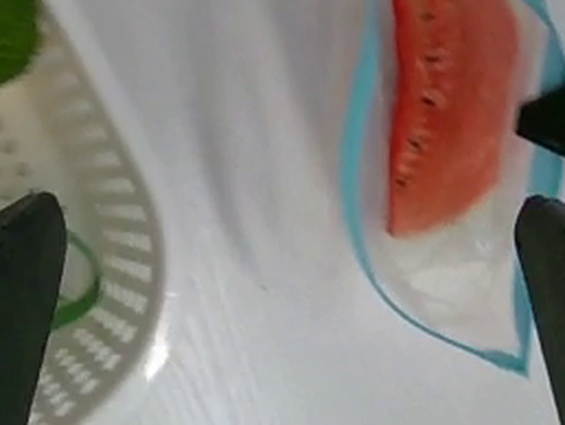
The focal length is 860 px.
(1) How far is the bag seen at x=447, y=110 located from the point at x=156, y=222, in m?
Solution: roughly 0.157 metres
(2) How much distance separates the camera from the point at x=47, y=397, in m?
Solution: roughly 0.332 metres
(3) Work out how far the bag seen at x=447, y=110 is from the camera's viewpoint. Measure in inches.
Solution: roughly 15.7 inches
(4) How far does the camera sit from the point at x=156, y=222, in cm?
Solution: roughly 32.0 centimetres
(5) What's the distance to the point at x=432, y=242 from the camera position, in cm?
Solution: roughly 44.8 centimetres
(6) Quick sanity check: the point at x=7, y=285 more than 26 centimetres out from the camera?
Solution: no
